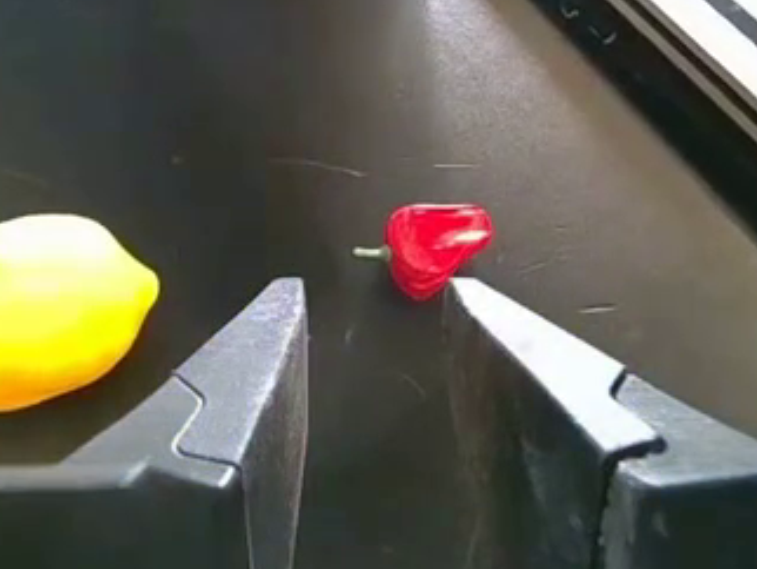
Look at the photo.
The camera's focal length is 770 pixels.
lateral offset of the lemon from the gripper fingers (metres)? Answer in JSON. Use signs: + is left.
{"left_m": 0.085}
How much reach is still needed along the approach axis to get level with the lemon (metres)? Answer in JSON.
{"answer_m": 0.072}
Gripper frame: the lemon's up/down offset from the tool axis (metres)? Answer in JSON. Positive means up.
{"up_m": -0.043}
